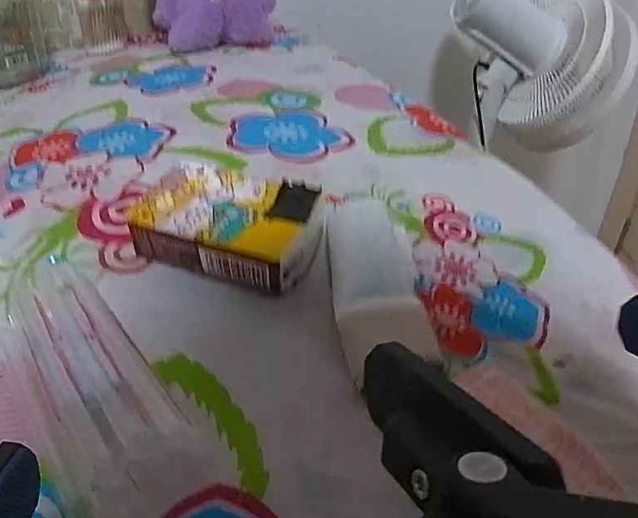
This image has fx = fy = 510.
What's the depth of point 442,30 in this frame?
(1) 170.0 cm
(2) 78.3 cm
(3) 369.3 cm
(2)
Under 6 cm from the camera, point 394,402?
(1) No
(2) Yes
(1)
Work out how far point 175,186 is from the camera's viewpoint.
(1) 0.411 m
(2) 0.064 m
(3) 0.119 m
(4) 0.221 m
(4)
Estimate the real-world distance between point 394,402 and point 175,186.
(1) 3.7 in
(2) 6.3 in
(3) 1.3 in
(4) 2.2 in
(2)
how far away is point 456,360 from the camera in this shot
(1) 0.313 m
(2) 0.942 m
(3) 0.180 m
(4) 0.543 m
(3)
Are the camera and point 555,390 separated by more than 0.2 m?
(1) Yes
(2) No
(2)
